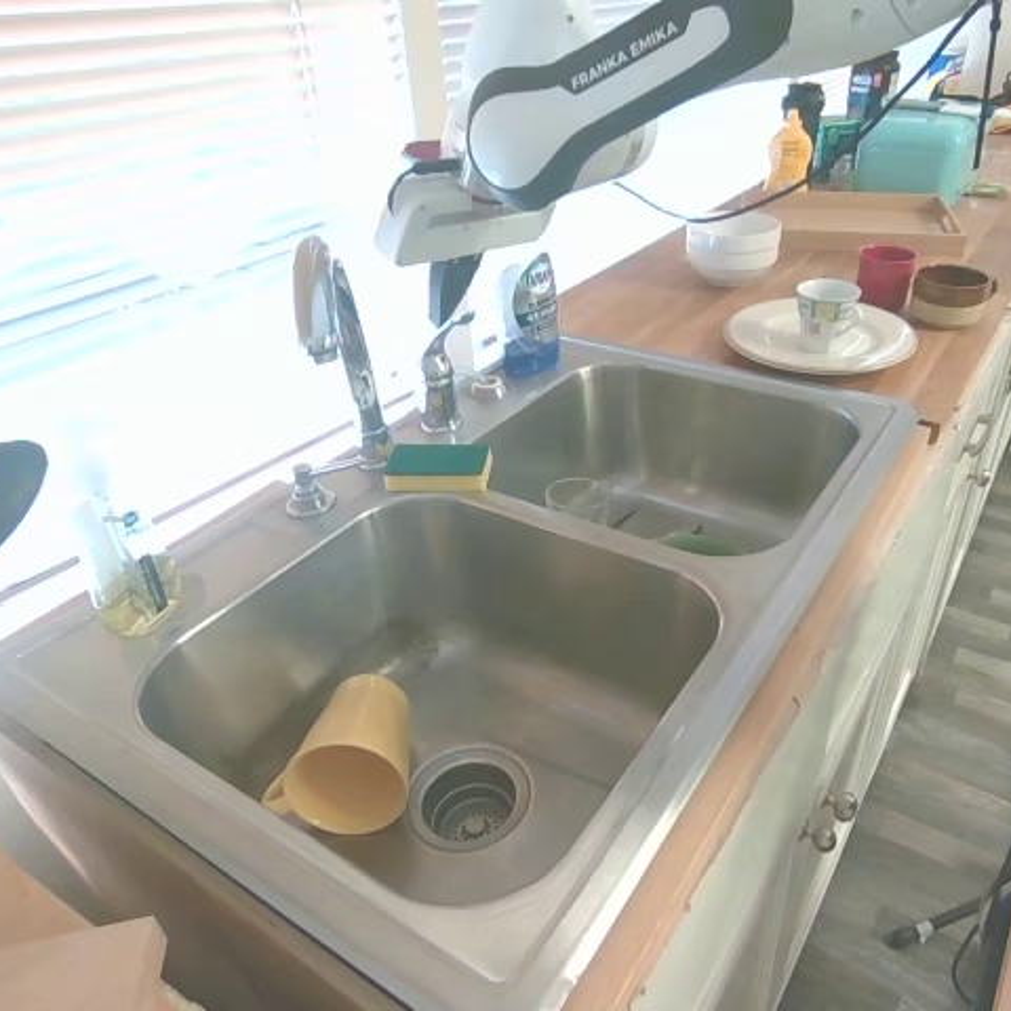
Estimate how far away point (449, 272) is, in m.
0.833
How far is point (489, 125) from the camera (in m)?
0.605
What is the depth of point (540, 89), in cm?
58.4
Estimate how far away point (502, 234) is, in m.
0.836
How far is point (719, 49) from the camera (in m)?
0.531
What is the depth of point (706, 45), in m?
0.533
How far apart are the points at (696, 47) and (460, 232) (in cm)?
32.0
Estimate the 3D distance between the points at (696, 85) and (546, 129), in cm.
11.0
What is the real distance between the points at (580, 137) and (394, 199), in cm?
21.0
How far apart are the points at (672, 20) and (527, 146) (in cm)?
12.9
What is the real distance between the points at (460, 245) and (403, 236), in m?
0.075
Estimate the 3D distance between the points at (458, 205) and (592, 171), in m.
0.172
